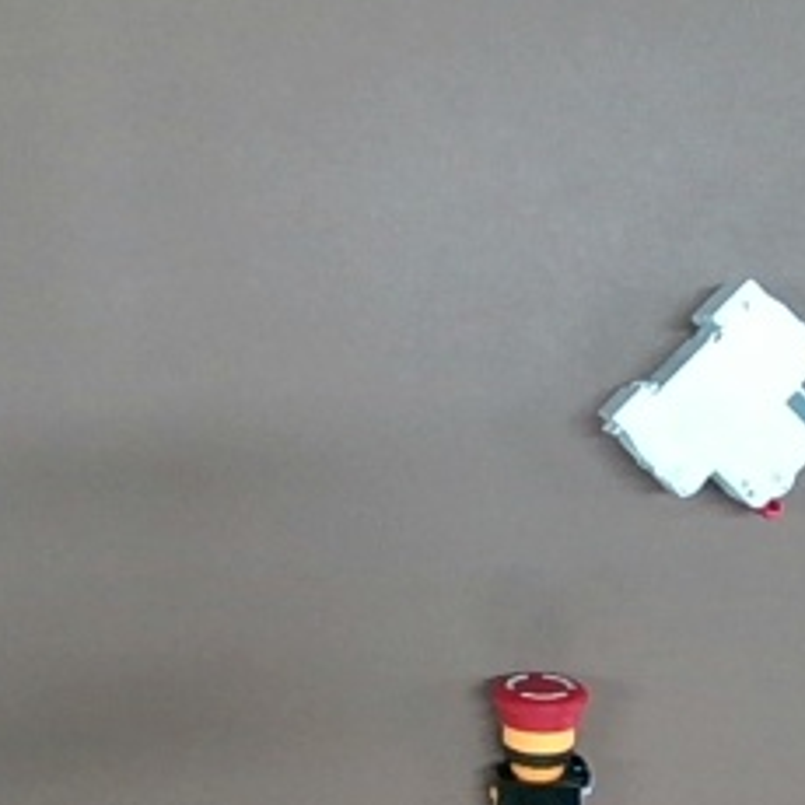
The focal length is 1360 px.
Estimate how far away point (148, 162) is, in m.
0.521
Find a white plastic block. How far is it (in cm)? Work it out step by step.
Pixel: (729, 418)
Endpoints: (680, 351), (801, 472)
Span in the image = √((801 − 680)² + (472 − 351)²) = 171 px
Actual span ≈ 6.6 cm
Distance = focal length × actual span / span in the image = 1360 × 6.6 / 171 = 52.5 cm
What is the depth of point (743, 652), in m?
0.564
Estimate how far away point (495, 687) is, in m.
0.562
